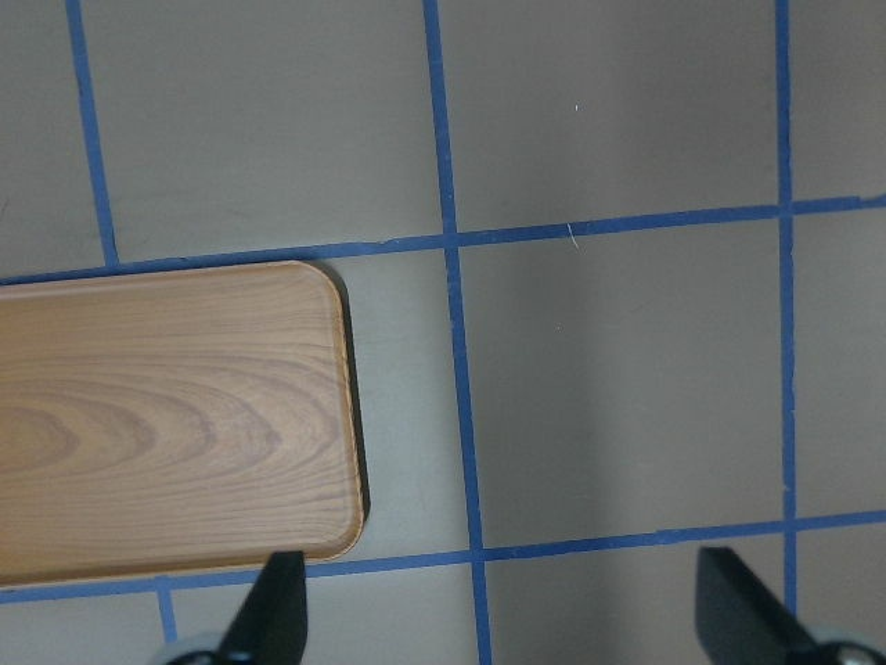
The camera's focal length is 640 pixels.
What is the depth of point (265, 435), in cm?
47.6
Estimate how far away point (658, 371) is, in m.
0.475
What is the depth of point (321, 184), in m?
0.455
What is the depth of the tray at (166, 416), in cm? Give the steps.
True span ≈ 22.6 cm
Opposite edges: (160, 273), (185, 569)
Span in the image = √((185 - 160)² + (569 - 273)²) = 297 px
Distance from the camera = focal length × true span / span in the image = 640 × 22.6 / 297 = 48.7 cm
